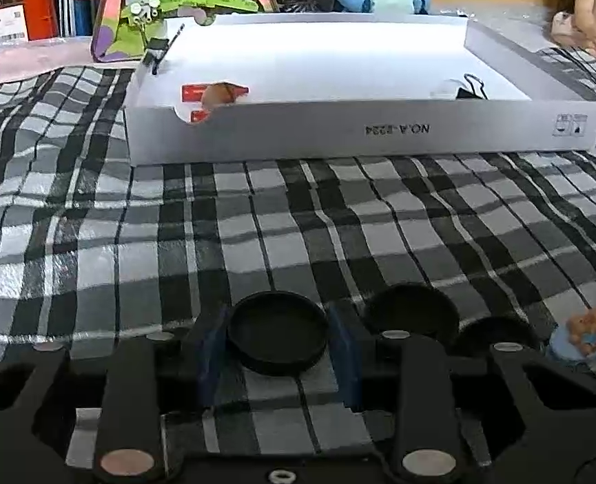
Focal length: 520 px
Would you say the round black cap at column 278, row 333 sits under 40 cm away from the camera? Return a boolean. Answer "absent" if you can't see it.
true
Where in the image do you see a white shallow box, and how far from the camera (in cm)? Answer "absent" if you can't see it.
column 353, row 131, 27 cm
